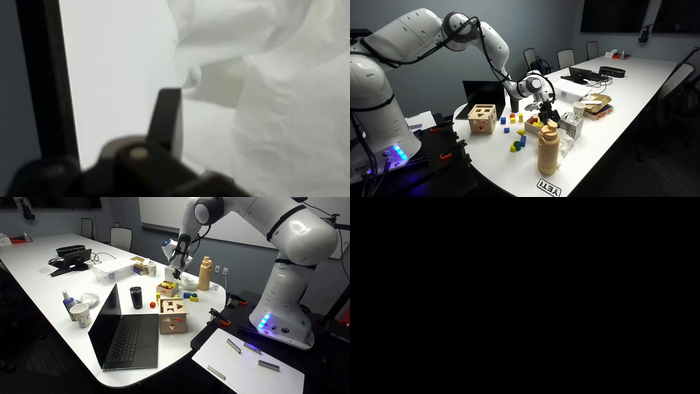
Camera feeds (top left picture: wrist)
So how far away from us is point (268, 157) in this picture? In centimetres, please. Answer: ~23.2 cm.
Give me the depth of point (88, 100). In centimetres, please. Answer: ~38.5 cm.
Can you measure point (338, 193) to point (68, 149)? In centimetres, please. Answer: ~151.8 cm.
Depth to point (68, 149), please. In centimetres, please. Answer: ~167.8 cm.
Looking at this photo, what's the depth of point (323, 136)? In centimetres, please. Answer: ~22.9 cm.
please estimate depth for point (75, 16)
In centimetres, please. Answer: ~36.7 cm.
